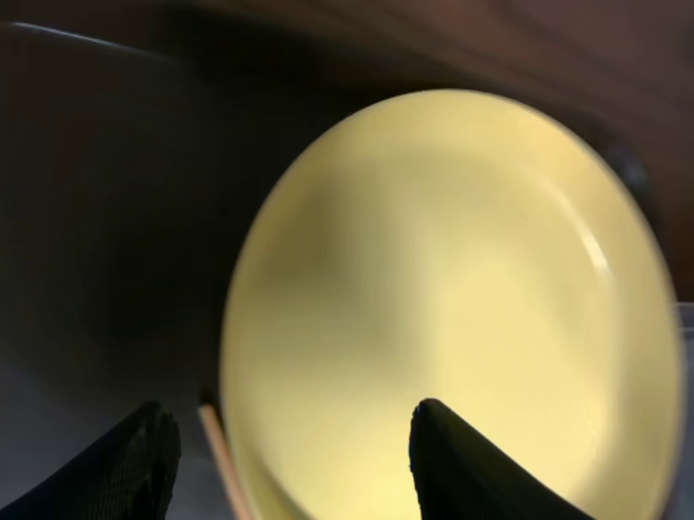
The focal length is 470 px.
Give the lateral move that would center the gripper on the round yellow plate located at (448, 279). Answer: To line the gripper up with the round yellow plate, it needs to move 6.3 cm right.
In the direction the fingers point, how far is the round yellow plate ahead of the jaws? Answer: The along-axis distance from the fingertips to the round yellow plate works out to 8.9 cm.
